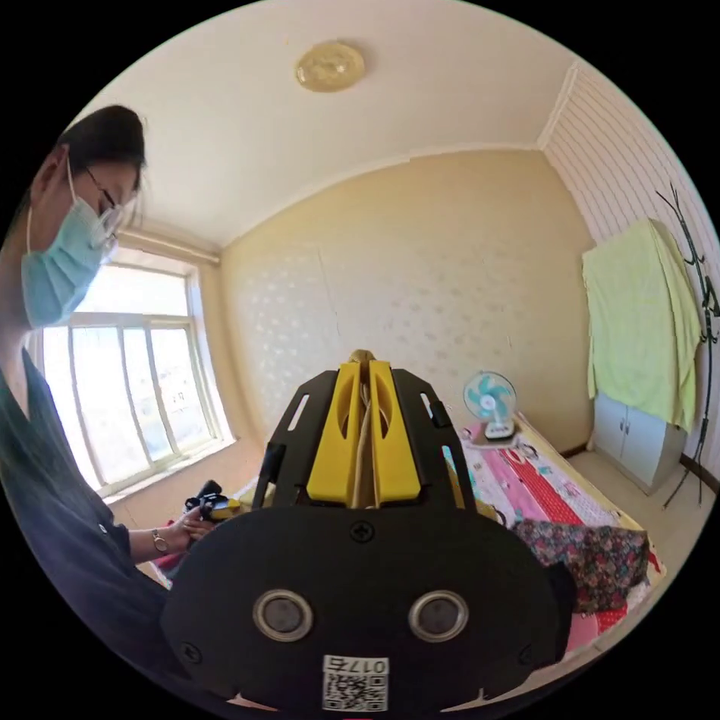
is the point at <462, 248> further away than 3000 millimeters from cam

No

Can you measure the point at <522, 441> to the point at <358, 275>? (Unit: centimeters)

approx 163.3 centimeters

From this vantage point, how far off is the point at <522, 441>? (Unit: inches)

Its depth is about 39.2 inches.

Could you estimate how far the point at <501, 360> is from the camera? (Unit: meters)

Maybe 1.341 meters.

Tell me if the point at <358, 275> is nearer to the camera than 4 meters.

Yes

